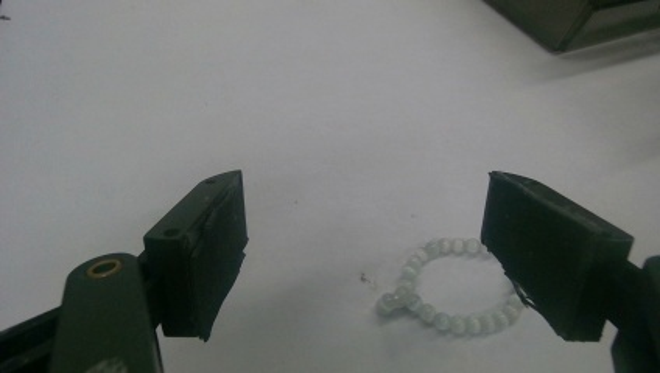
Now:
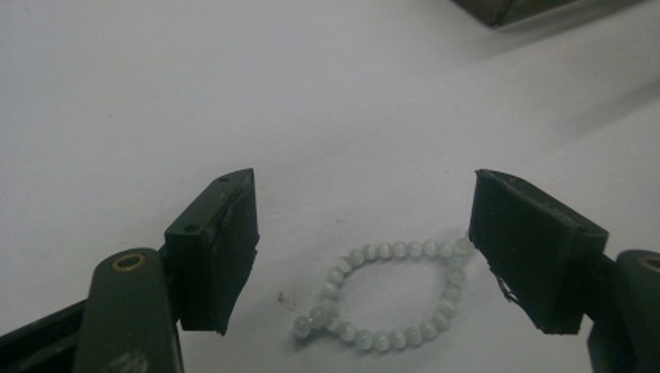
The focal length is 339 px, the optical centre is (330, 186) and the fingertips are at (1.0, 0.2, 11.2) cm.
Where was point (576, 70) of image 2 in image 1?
[638, 99]
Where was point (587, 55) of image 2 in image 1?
[649, 85]
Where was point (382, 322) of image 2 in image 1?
[456, 308]
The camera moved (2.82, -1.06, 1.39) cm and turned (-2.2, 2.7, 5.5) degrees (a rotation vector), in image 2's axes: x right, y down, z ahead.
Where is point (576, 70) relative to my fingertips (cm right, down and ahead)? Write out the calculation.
Same point in image 1: (638, 99)
Lens distortion: small
Corrected for the turn = (638, 99) rotated by (2.2, -2.7, -5.5) degrees = (604, 61)
Disparity in x = 604 - 576 = 28 px
Pixels from centre = 604 - 330 = 274 px
Depth = (focal length * move right - pixels from centre * move ahead) / disparity = (339 * 2.82 - 274 * 1.39) / 28 = (955.98 - 380.86) / 28 = 575.12 / 28 = 20.5 cm
Right of the camera ~ 15.1 cm
Down from the camera ~ -7.1 cm
From the fingertips = (right, down, depth) - fingertips = (15.1, -7.1, 20.5) - (1.0, 0.2, 11.2) = (14.1, -7.3, 9.3) cm
Would closing now pinch that exact spot? no
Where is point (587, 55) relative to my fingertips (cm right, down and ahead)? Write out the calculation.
Same point in image 1: (649, 85)
Lens distortion: small
Corrected for the turn = (649, 85) rotated by (2.2, -2.7, -5.5) degrees = (613, 46)
Disparity in x = 613 - 587 = 26 px
Pixels from centre = 613 - 330 = 283 px
Depth = (focal length * move right - pixels from centre * move ahead) / disparity = (339 * 2.82 - 283 * 1.39) / 26 = (955.98 - 393.37) / 26 = 562.61 / 26 = 21.6 cm
Right of the camera ~ 16.6 cm
Down from the camera ~ -8.5 cm
From the fingertips = (right, down, depth) - fingertips = (16.6, -8.5, 21.6) - (1.0, 0.2, 11.2) = (15.6, -8.7, 10.4) cm
Would closing now pinch that exact spot? no
